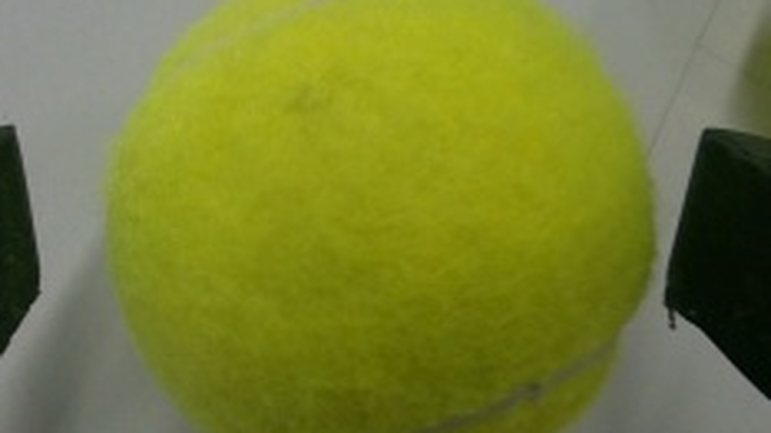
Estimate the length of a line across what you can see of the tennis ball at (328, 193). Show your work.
Physical span: about 5.7 cm
Edge pixels: (149, 91), (614, 356)
Span in pixels = sqrt((614 - 149)^2 + (356 - 91)^2) = 535 px
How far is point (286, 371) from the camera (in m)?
0.066
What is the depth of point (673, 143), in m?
0.140
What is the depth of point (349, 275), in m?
0.062
